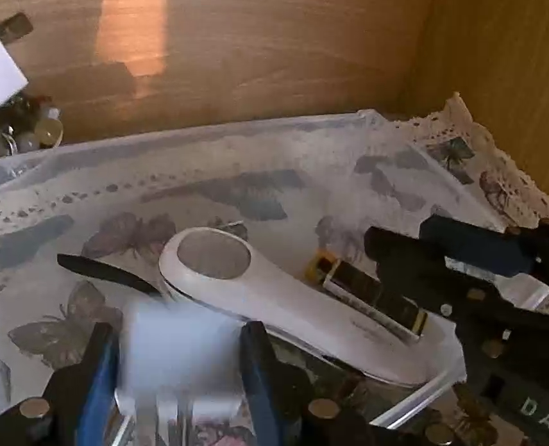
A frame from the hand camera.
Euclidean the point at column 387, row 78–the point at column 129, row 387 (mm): 444
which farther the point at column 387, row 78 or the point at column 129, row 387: point at column 387, row 78
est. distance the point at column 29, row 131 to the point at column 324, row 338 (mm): 202
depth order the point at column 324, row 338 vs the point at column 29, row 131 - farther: point at column 29, row 131
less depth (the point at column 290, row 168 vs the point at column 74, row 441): point at column 74, row 441
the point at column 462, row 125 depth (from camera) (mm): 394
